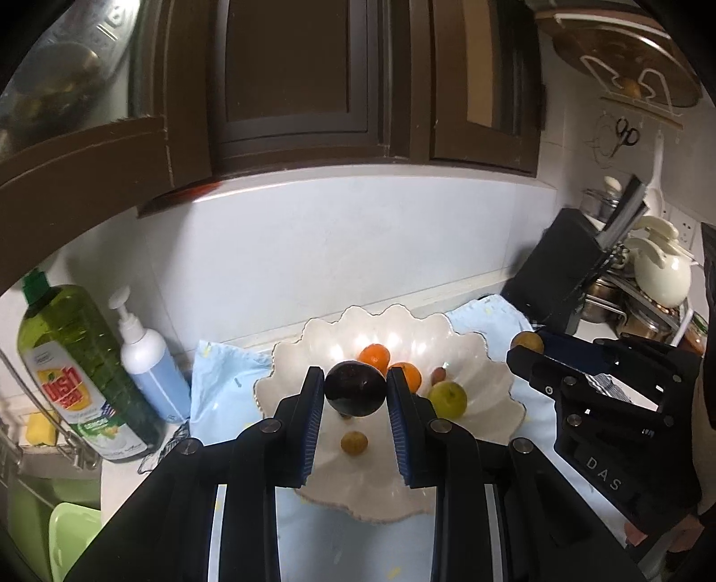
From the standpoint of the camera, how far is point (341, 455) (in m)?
0.260

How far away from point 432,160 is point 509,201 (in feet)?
0.560

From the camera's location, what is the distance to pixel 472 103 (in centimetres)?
36.6

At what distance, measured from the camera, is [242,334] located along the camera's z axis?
341mm

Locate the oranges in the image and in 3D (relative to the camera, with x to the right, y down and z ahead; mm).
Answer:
[375,355], at (26, 64, 339)

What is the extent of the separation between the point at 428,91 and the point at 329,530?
0.580 metres

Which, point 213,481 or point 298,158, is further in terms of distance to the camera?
point 298,158

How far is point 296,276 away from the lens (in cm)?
33.4

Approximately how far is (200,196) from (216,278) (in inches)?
3.77

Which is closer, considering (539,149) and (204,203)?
(204,203)

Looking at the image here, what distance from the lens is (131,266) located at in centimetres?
22.9

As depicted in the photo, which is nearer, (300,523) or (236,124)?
(300,523)

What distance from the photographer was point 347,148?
1.307ft

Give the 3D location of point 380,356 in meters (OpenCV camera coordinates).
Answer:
(0.032, 0.066, 0.340)

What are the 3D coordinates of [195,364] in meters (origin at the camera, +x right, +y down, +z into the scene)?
(-0.202, 0.076, 0.301)

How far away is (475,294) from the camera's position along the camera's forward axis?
1.611ft

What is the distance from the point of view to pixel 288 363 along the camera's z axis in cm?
31.7

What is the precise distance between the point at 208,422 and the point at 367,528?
0.733 feet
